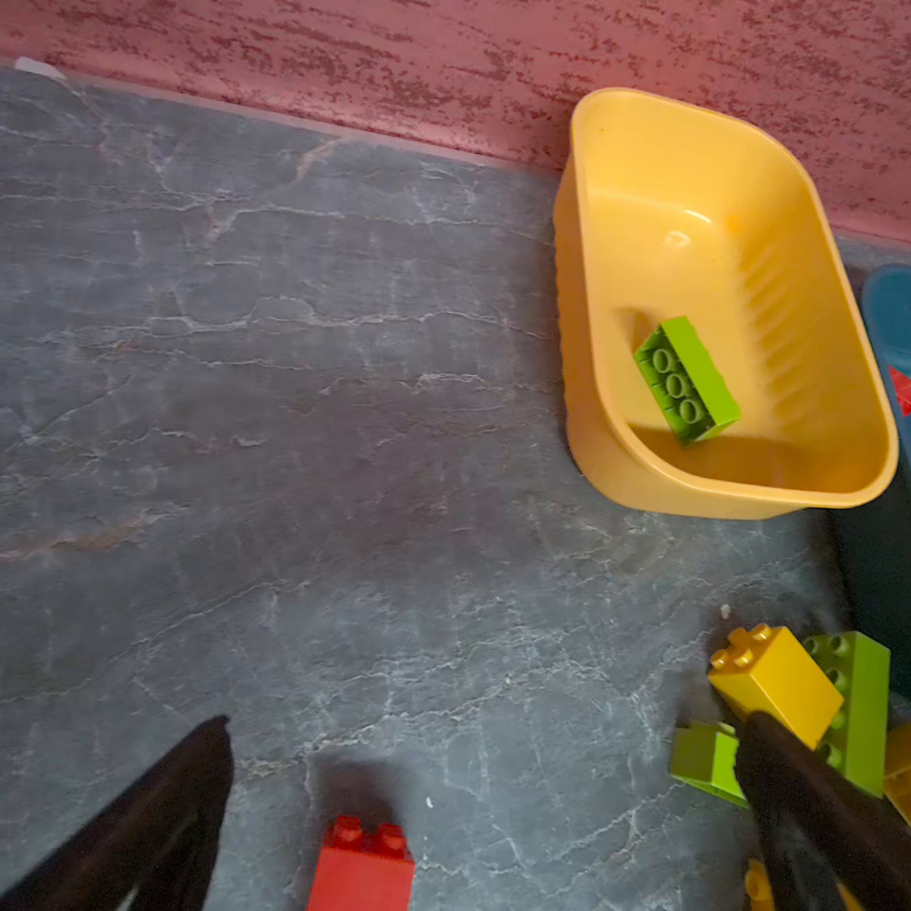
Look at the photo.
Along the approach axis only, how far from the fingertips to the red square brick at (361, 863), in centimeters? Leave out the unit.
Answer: 3.3
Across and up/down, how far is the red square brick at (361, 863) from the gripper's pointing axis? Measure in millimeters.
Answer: 40 left, then 101 down
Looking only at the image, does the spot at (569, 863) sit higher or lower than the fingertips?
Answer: lower
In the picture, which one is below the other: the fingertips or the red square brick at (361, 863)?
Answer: the red square brick at (361, 863)
